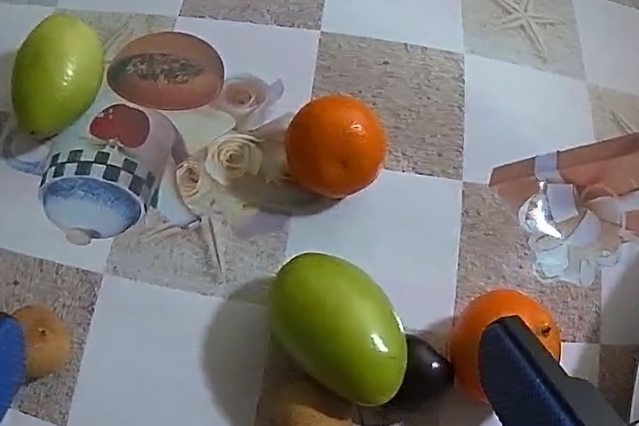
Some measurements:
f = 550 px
Prompt: Suppose the small brown fruit @ (43, 335) and the green mango switched positions. On which side of the small brown fruit @ (43, 335) would the green mango then be, left or right? Format: JSON
Response: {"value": "left"}

Prompt: Does nudging the green mango toward the right edge of the picture mean closing in on the small brown fruit @ (43, 335) sideways? Format: JSON
Response: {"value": "no"}

